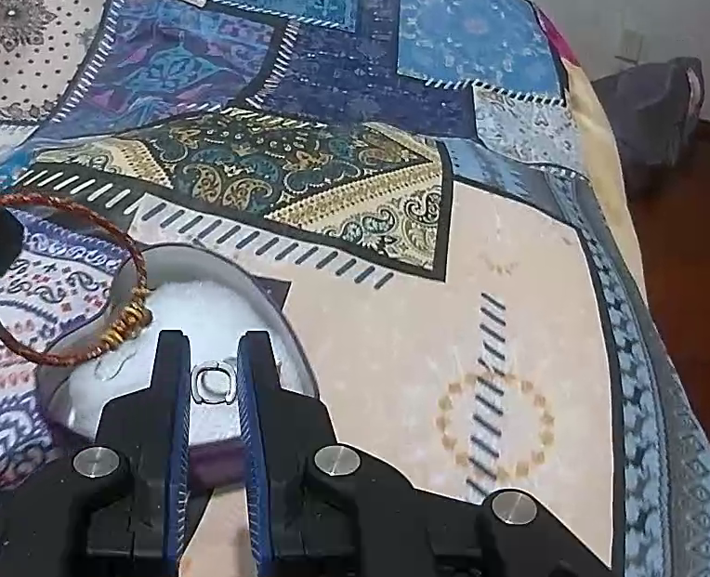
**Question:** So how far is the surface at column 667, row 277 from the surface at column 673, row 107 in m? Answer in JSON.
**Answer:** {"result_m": 0.413}

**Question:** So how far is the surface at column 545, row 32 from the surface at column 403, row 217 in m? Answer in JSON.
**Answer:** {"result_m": 0.478}

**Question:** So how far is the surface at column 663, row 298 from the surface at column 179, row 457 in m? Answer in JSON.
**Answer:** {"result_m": 1.316}

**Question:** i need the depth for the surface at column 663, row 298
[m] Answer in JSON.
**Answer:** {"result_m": 1.175}

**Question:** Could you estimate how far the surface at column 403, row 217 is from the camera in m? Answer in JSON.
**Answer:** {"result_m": 0.310}

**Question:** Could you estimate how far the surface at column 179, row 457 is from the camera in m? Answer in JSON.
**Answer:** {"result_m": 0.082}

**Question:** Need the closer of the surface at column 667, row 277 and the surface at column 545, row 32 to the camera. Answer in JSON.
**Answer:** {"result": "surface at column 545, row 32"}

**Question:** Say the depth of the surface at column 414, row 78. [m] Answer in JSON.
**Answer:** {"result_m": 0.575}

